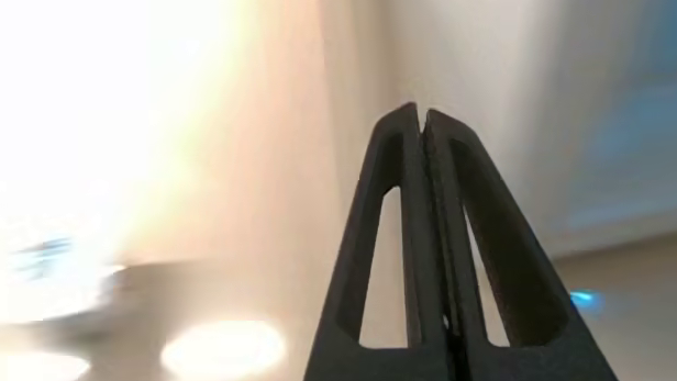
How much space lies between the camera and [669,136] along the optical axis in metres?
0.347

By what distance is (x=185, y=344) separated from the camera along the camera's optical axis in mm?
374

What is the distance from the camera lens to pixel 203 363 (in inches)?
14.49

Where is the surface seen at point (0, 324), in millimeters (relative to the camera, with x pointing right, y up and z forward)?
(-180, -71, 387)

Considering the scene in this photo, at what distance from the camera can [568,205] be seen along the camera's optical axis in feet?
1.091

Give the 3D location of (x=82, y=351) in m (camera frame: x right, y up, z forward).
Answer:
(-0.132, -0.083, 0.376)

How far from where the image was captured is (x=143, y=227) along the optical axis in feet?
1.338

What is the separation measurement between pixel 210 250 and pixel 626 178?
0.221 m

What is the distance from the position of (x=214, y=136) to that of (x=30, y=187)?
0.367 feet

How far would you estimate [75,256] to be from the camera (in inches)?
13.17

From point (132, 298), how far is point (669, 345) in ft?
0.913

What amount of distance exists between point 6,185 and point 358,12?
237 mm

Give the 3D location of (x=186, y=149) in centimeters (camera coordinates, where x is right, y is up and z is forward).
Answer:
(-9.2, 2.5, 43.1)

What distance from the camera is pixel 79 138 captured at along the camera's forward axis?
442 millimetres

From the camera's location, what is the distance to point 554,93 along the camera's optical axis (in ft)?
0.740

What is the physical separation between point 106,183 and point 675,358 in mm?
324

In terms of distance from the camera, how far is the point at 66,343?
0.379 m
